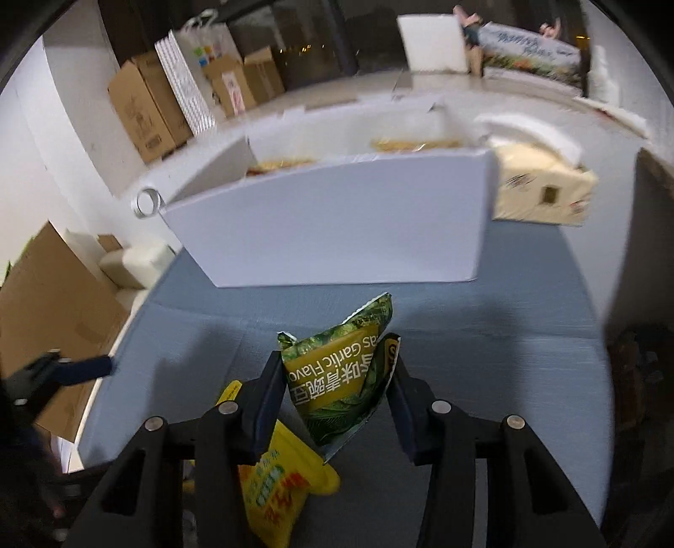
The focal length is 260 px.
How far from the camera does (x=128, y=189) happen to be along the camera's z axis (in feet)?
1.85

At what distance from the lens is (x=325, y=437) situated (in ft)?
0.34

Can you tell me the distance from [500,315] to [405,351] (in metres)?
0.09

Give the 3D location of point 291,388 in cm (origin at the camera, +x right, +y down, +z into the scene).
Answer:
(-1.7, 4.1, 10.4)

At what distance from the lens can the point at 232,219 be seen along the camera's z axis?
0.20 meters

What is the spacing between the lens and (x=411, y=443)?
6.7 cm

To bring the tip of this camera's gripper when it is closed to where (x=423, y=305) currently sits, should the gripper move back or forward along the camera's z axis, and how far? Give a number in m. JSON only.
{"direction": "forward", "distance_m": 0.077}

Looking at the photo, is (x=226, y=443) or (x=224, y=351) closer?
(x=226, y=443)

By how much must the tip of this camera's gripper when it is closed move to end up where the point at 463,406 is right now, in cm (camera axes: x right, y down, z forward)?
(8.8, 4.0, 1.7)

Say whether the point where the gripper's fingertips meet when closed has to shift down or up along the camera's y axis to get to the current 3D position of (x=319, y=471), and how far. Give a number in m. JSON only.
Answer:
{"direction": "down", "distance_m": 0.078}

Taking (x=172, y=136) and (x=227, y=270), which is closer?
(x=227, y=270)

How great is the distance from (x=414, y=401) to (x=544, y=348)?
5.99 inches

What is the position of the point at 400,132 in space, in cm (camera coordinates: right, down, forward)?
(9.0, -20.9, 28.5)

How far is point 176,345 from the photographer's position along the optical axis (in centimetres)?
25.1

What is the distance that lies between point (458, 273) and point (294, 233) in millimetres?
140

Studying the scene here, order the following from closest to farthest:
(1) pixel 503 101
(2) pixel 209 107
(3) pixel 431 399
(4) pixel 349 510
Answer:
(3) pixel 431 399 → (4) pixel 349 510 → (1) pixel 503 101 → (2) pixel 209 107

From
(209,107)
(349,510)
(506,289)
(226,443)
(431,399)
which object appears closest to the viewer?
(226,443)

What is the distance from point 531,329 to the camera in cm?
16.2

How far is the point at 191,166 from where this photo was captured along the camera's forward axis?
46.9 cm

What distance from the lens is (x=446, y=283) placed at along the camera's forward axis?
213mm

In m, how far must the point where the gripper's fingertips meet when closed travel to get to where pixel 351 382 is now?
0.03

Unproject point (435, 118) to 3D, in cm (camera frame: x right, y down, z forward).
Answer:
(13.1, -22.0, 25.7)

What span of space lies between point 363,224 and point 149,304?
334 mm

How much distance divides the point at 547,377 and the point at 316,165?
0.733 feet

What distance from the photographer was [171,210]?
0.660 ft

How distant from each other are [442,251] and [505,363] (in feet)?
0.33
